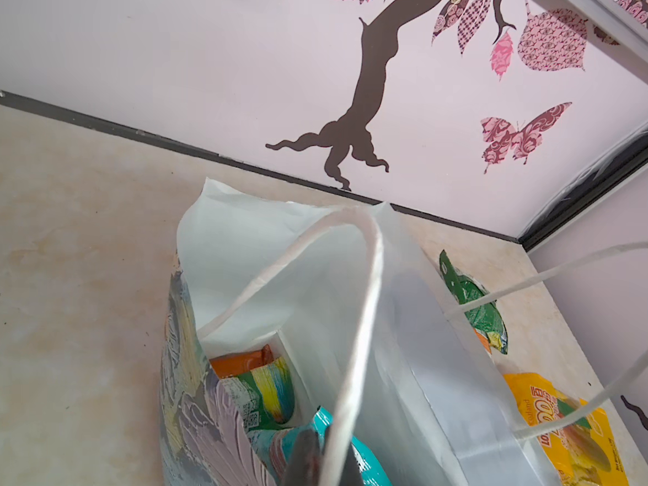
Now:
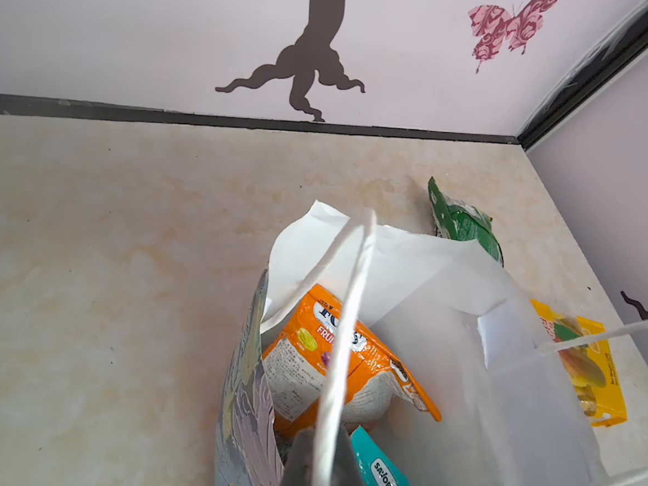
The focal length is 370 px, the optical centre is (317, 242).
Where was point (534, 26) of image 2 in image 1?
[534, 142]
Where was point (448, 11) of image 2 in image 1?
[463, 118]
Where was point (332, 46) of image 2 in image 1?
[367, 128]
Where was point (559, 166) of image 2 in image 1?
[557, 267]
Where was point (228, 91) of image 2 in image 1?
[275, 149]
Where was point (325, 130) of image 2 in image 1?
[351, 197]
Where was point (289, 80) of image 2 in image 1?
[327, 150]
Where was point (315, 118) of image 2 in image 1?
[343, 187]
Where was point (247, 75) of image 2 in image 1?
[294, 139]
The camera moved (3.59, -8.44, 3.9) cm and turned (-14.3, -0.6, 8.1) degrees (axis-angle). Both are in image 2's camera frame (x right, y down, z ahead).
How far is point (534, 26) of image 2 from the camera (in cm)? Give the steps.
Same point in image 1: (534, 142)
Lens distortion: small, but non-square pixels can throw off triangulation
Estimated depth ≈ 64.2 cm
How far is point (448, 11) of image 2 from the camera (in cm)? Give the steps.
Same point in image 1: (463, 118)
Lens distortion: small, but non-square pixels can throw off triangulation
Estimated depth ≈ 56.4 cm
